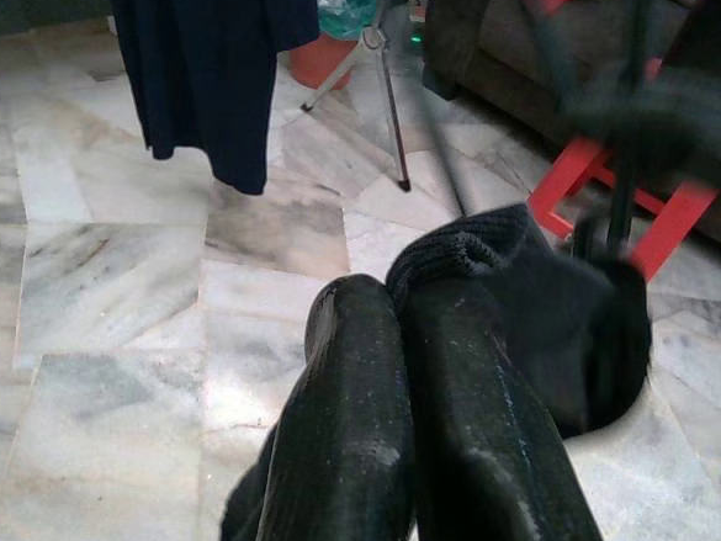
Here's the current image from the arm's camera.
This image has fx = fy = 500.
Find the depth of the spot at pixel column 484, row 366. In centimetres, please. The depth of the spot at pixel column 484, row 366 is 6.5 cm.
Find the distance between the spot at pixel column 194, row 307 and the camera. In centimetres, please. The distance between the lens and the spot at pixel column 194, row 307 is 96.4 cm.
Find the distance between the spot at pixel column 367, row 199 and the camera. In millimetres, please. The depth of the spot at pixel column 367, row 199 is 1271 mm.
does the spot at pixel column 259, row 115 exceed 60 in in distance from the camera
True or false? False
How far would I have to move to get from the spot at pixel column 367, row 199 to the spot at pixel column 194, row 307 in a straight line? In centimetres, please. From the spot at pixel column 367, row 199 to the spot at pixel column 194, row 307 it is 52.5 cm.
